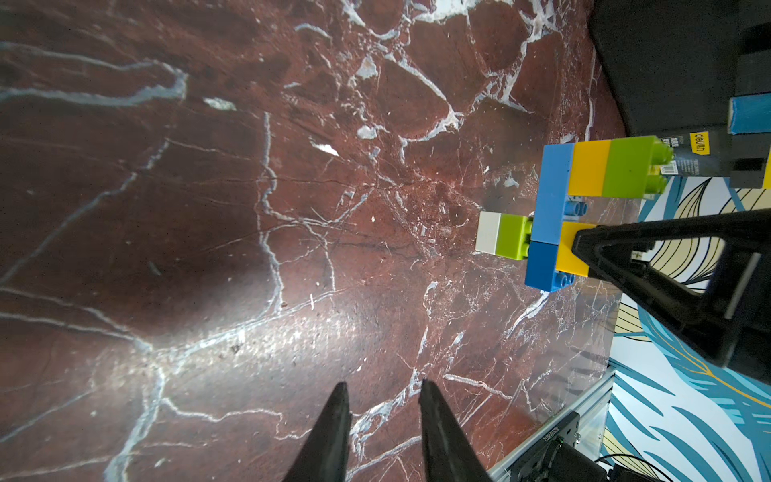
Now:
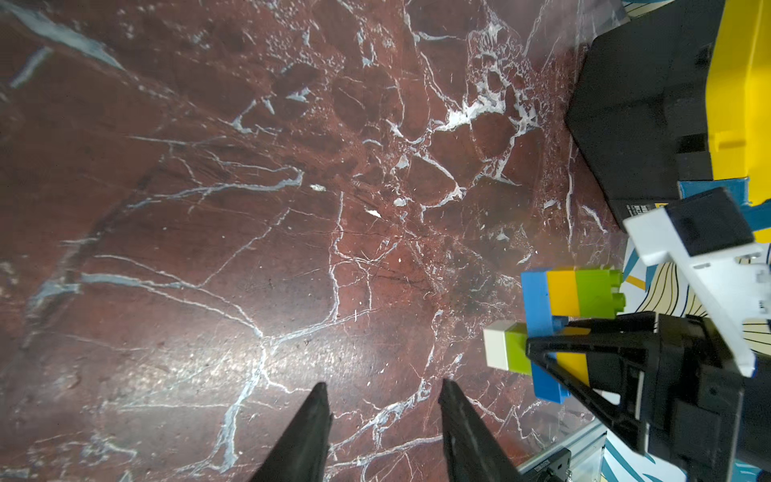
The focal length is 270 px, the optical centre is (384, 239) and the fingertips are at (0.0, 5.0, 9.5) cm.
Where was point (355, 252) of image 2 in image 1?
[302, 209]
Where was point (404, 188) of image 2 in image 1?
[373, 110]
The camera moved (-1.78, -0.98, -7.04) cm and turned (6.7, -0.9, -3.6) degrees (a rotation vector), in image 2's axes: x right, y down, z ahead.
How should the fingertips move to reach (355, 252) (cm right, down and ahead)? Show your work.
Same point in image 1: (302, 209)
Lens distortion: small
Without the rotation = (302, 209) rotated by (-6.7, 0.9, 3.6) degrees = (308, 236)
Parallax in x = 308 − 355 = -47 px
Pixels from centre = 308 − 384 = -76 px
Depth = (focal length × move right − pixels from centre × move ahead) ÷ parallax = (270 × (-1.78) − (-76) × (-7.04)) ÷ (-47) = (-480.6 − 535.04) ÷ (-47) = -1015.64 ÷ (-47) = 21.6 cm
Right of the camera = (x − centre x) × depth ÷ focal length = (355 − 384) × 21.6 ÷ 270 = -2.3 cm
Down from the camera = (y − centre y) × depth ÷ focal length = (252 − 239) × 21.6 ÷ 270 = 1.0 cm
Offset = (right, down, depth) − fingertips = (-2.3, 1.0, 21.6) − (0.0, 5.0, 9.5) = (-2.3, -4.0, 12.1) cm
Is that point where the fingertips would close? no
